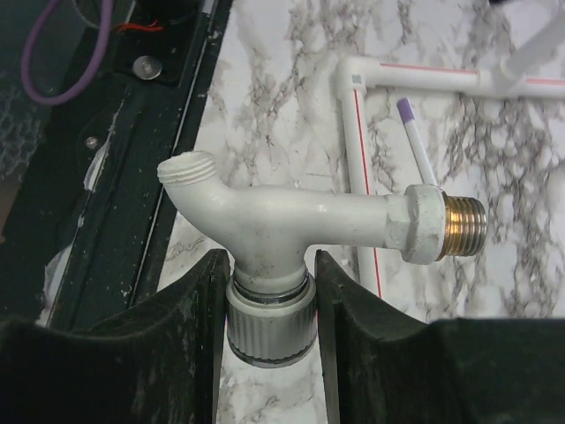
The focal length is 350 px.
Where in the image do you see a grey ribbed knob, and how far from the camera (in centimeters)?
(269, 331), 12.3 centimeters

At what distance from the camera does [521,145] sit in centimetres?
43.5

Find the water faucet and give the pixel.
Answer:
[292,217]

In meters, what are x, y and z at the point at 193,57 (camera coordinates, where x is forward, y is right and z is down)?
(0.394, -0.105, -0.179)

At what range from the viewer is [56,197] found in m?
0.326

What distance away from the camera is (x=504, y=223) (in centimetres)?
40.0

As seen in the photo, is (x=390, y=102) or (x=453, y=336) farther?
(x=390, y=102)

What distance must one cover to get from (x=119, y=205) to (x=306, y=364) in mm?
236

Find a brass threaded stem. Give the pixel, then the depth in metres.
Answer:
(463, 227), 0.106 metres

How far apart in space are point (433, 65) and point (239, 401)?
0.451 meters

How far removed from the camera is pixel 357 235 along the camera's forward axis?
0.369ft

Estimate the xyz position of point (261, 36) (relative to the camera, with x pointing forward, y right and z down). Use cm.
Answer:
(41.6, -2.8, -21.5)

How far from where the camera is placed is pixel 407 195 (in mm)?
115

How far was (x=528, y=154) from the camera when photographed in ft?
1.422

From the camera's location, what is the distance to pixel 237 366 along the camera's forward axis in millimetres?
314

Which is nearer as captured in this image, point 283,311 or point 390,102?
point 283,311

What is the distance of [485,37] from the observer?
18.74 inches

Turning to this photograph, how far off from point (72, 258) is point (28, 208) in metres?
0.063

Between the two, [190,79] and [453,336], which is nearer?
[453,336]

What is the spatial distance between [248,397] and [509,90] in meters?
0.460
